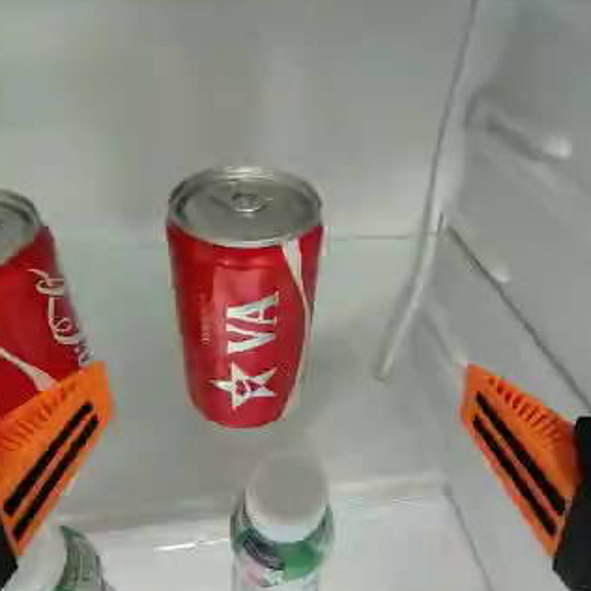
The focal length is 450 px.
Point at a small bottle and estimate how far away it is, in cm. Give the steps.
Position in the image: (283, 532)
Endpoints: (232, 542), (330, 542)
Apparent span = 330 - 232 = 98 px
True span ≈ 4.8 cm
Distance from the camera = focal length · true span / apparent span = 450 · 4.8 / 98 = 22.0 cm
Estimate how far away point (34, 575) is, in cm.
17.7
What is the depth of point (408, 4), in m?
0.274
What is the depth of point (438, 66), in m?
0.297
